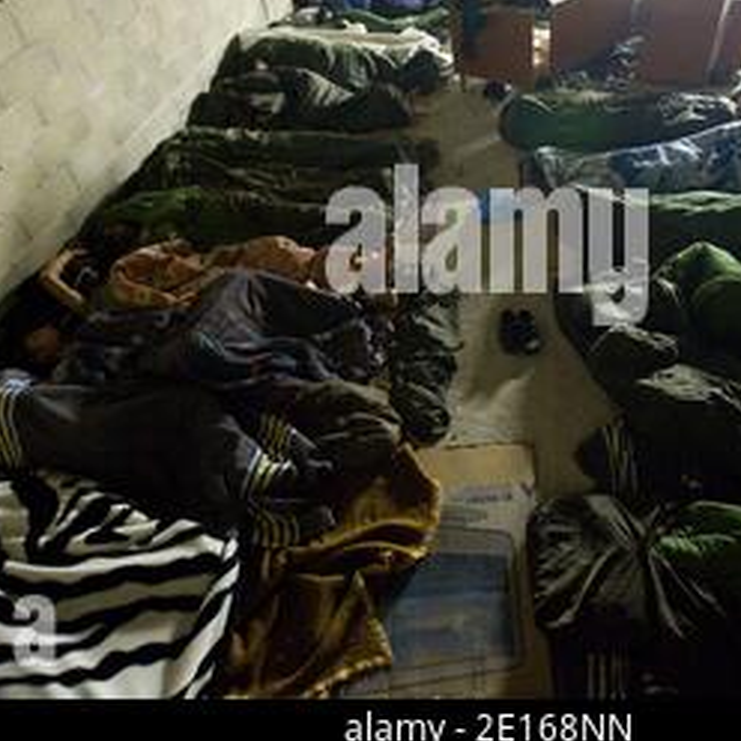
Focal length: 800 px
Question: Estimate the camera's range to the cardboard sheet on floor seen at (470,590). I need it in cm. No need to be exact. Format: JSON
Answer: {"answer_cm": 262}

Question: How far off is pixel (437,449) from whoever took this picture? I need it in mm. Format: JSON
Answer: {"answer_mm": 3053}

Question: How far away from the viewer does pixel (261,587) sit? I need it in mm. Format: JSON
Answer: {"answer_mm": 2560}

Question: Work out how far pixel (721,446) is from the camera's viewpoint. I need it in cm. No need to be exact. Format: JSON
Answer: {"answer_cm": 266}

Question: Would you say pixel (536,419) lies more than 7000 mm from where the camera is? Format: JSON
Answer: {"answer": false}

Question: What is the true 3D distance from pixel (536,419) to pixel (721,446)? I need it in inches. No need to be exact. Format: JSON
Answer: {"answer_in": 30}

